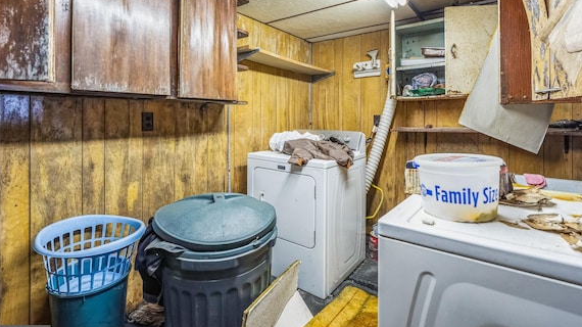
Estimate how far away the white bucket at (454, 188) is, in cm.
87.2
